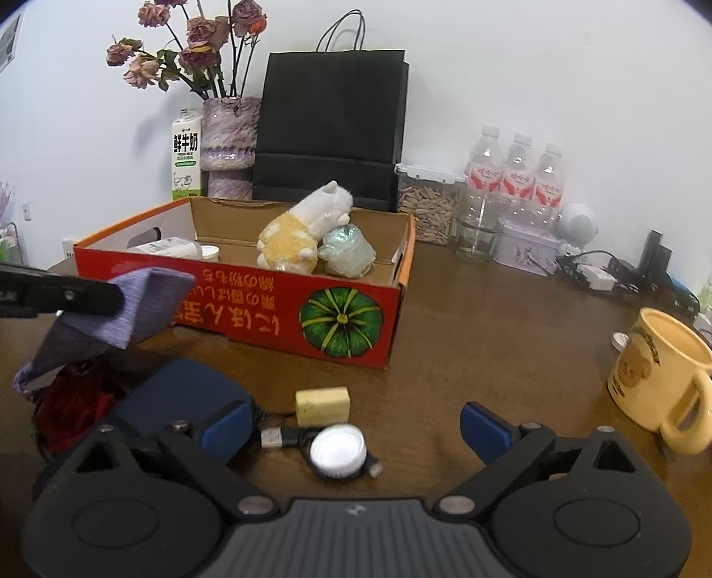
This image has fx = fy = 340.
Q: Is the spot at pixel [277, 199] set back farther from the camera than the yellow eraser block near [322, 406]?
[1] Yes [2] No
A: [1]
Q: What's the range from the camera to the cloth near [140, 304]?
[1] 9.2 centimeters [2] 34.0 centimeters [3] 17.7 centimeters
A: [3]
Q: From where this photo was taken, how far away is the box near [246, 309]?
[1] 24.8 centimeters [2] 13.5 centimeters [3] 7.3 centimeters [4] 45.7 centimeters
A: [1]
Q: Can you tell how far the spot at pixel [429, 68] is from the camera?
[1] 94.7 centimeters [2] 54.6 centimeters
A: [2]
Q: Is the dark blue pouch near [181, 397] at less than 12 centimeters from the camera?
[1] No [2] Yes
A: [1]
